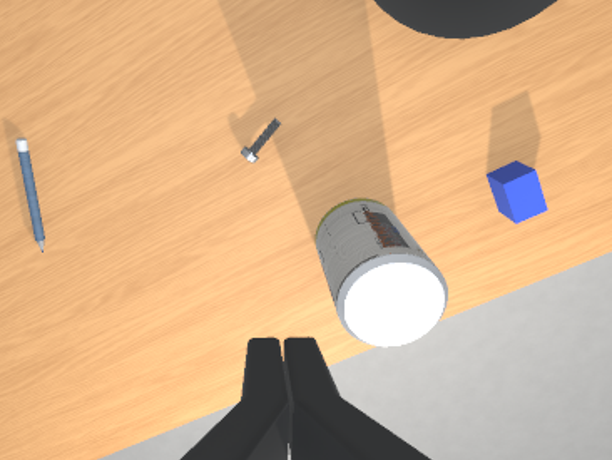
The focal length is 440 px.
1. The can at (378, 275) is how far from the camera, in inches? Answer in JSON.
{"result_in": 12}
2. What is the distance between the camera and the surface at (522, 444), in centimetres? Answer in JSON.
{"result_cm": 193}
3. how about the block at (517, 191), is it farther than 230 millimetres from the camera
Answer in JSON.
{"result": true}
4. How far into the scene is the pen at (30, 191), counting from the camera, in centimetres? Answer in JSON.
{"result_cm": 34}
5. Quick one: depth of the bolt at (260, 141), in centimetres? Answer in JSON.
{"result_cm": 35}
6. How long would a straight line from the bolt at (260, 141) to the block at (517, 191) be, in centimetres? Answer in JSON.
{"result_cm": 21}
